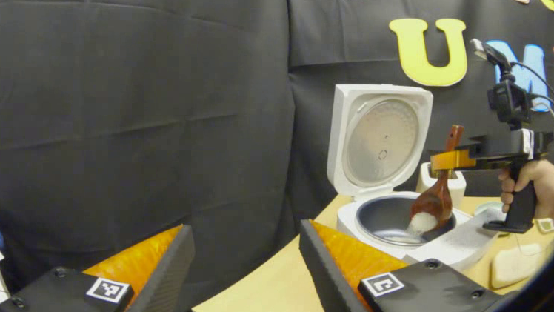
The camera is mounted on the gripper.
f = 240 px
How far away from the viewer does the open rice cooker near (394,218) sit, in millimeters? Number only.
522
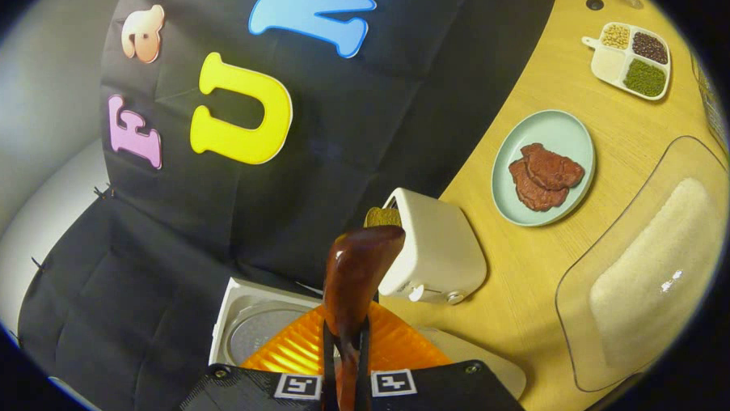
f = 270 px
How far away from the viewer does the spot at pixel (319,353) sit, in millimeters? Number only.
88
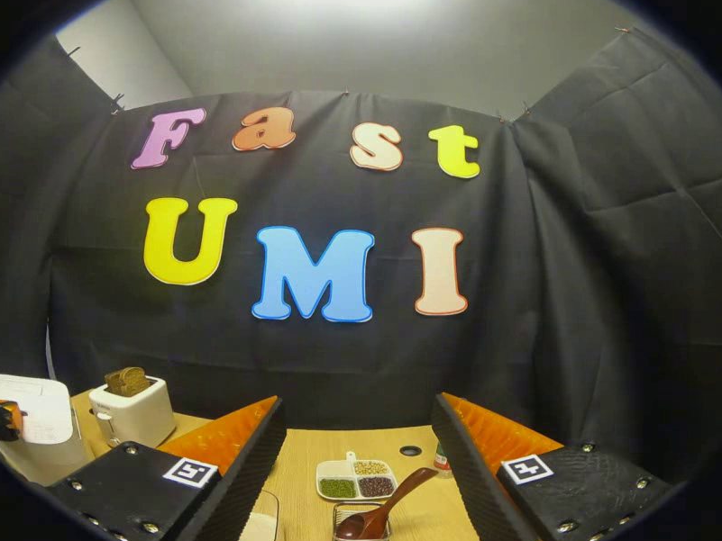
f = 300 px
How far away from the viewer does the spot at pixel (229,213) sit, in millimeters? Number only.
831
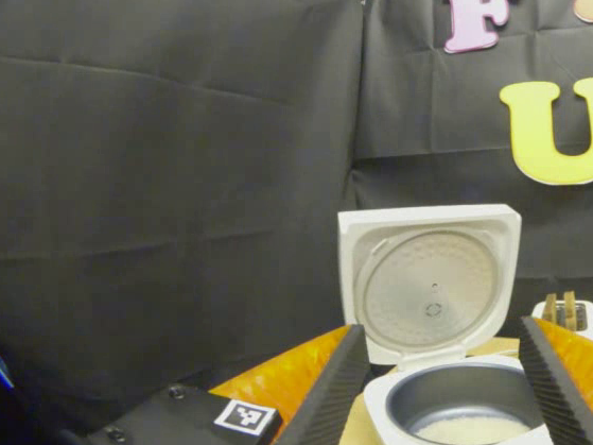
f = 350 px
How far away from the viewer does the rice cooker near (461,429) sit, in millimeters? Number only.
384
